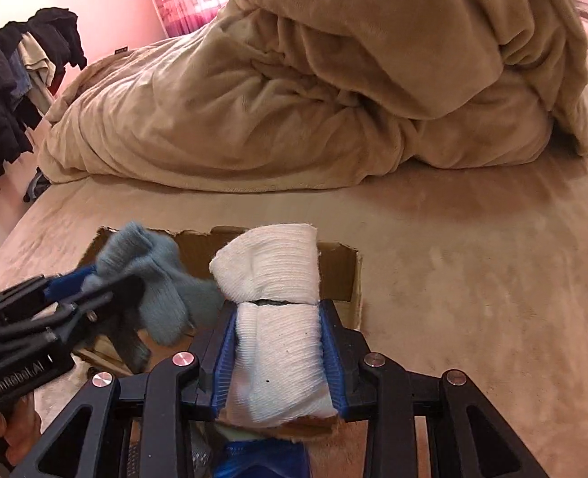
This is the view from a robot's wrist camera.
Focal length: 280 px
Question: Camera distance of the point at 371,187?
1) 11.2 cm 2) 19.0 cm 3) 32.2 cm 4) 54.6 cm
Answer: 3

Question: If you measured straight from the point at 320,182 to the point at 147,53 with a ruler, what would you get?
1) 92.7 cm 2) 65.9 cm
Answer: 2

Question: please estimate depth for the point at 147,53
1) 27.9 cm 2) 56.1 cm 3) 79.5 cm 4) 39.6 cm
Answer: 2

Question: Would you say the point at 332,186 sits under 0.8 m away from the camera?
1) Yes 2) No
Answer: 1

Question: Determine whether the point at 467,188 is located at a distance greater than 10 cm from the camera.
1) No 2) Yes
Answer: 2

